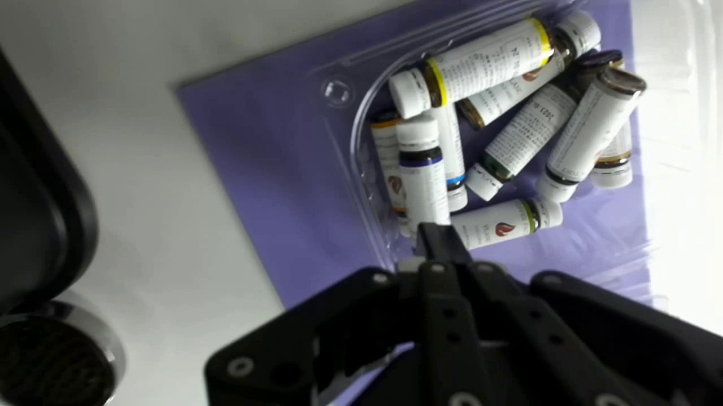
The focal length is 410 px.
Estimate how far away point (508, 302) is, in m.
0.103
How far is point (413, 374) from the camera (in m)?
0.087
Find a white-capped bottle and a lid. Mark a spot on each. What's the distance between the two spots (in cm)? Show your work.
White-capped bottle: pixel (488, 226), depth ~ 25.6 cm
Lid: pixel (408, 85), depth ~ 19.6 cm
Gap across the image ~ 9.0 cm
Depth gap = 25.6 - 19.6 = 6.0 cm
Total distance = sqrt(gap across the image**2 + depth gap**2) = sqrt(9.0**2 + 6.0**2) = 10.8 cm
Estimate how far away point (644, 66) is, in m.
0.243
